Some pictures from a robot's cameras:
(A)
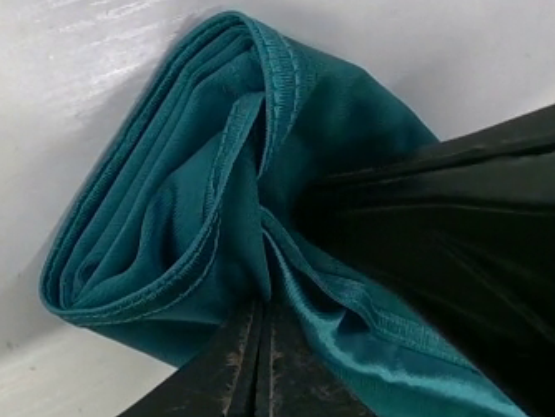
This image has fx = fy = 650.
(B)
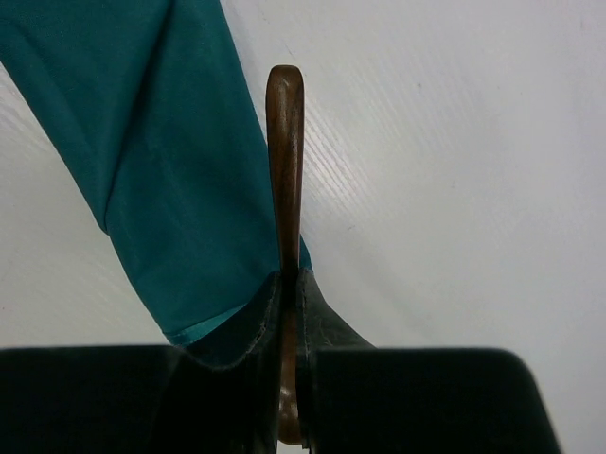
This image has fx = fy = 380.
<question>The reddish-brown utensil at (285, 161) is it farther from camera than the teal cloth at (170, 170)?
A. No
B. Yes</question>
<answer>A</answer>
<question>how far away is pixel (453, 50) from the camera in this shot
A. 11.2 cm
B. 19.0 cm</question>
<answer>B</answer>
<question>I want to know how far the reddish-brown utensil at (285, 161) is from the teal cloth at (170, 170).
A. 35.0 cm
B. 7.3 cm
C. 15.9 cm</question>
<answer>B</answer>
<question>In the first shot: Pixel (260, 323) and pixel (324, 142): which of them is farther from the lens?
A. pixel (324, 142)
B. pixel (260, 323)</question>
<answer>A</answer>
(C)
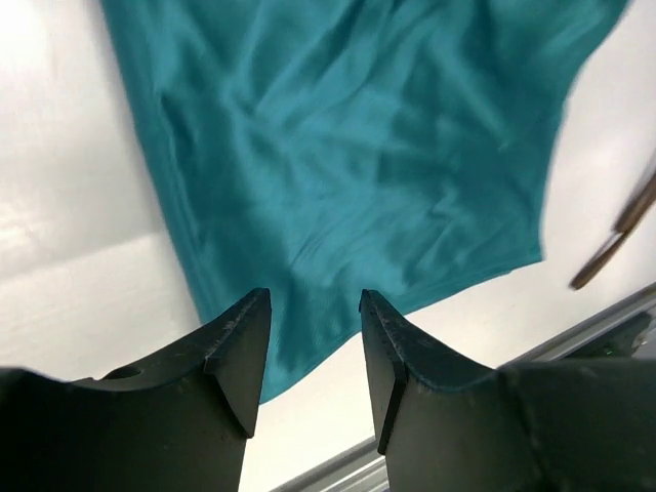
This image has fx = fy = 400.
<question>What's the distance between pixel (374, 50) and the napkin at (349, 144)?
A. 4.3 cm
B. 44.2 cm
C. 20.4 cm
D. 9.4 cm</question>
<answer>A</answer>
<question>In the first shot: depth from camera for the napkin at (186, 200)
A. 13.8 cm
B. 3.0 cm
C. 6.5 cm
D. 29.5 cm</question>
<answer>A</answer>
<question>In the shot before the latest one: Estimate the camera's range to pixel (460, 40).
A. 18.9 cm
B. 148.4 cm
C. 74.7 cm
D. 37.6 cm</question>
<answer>A</answer>
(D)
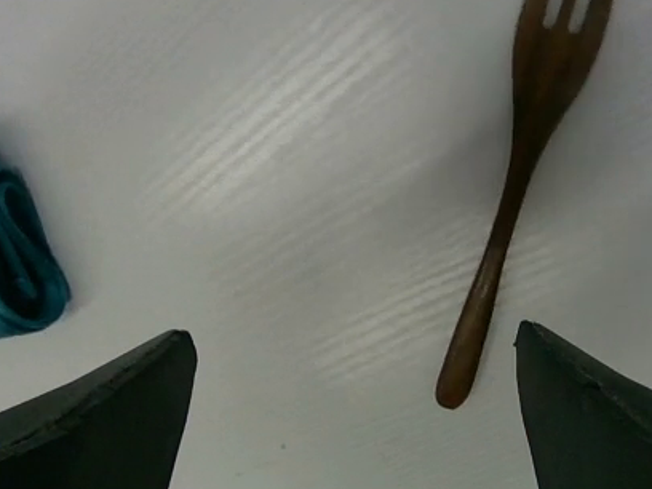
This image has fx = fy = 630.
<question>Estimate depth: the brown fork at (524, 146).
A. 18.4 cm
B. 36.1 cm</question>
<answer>A</answer>
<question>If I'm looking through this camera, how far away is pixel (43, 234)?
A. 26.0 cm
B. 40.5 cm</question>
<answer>A</answer>
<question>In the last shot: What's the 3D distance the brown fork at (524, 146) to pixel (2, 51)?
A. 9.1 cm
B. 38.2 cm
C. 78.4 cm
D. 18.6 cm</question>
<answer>D</answer>
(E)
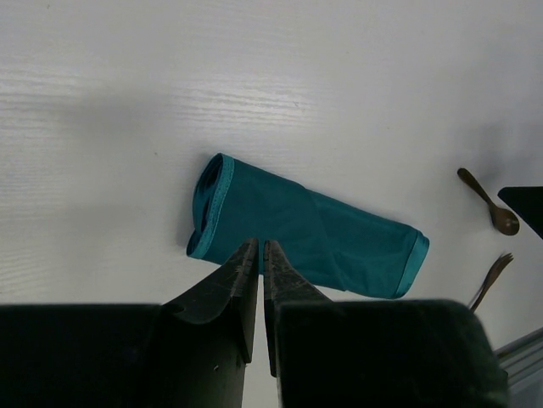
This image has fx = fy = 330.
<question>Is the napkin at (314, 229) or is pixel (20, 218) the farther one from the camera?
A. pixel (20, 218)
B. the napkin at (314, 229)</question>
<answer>B</answer>
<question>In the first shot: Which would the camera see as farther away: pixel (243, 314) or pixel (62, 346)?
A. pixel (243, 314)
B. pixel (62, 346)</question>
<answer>B</answer>
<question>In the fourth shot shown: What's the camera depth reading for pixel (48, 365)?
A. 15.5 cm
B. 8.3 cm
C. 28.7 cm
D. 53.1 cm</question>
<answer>C</answer>
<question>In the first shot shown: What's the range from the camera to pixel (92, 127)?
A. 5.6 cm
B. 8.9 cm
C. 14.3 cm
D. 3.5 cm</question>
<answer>C</answer>
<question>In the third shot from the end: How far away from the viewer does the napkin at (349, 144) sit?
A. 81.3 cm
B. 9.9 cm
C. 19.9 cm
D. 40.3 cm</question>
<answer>C</answer>
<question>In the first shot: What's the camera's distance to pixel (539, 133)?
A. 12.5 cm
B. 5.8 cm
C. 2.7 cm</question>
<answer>A</answer>
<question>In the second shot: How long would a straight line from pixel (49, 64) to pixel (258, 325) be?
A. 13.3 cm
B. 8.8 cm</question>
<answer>A</answer>
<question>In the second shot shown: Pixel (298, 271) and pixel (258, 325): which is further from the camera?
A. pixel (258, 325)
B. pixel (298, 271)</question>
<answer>B</answer>
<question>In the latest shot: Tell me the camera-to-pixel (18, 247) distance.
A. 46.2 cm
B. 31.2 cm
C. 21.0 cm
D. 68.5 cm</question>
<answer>C</answer>
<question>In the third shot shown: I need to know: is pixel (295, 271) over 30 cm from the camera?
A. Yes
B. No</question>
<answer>B</answer>
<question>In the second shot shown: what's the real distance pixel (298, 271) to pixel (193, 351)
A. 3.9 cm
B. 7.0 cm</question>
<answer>B</answer>
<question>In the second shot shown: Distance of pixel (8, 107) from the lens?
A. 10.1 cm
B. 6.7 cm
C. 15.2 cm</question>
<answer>C</answer>
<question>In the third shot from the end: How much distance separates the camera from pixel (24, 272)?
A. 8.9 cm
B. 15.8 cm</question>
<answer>B</answer>
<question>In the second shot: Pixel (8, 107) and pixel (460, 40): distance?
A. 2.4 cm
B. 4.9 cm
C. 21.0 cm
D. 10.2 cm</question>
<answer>C</answer>
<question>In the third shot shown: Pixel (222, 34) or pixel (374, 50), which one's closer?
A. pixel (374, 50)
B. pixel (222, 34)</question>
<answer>B</answer>
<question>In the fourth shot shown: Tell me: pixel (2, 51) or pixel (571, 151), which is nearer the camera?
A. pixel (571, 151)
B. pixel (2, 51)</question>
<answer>A</answer>
